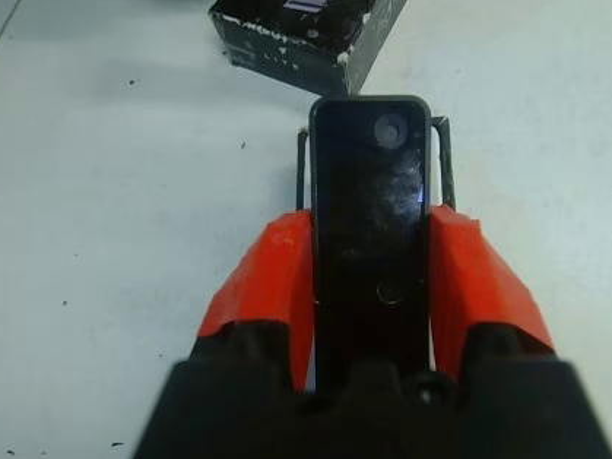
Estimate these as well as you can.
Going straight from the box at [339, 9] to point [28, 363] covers 0.157 metres.
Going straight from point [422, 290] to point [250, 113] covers 0.101 metres.
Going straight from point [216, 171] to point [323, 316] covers 0.078 metres.
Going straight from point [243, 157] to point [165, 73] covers 0.051 metres.
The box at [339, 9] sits 0.151 metres from the camera.
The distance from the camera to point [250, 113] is 0.174 metres.
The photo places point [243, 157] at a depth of 0.168 metres.
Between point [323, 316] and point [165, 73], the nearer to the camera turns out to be point [323, 316].
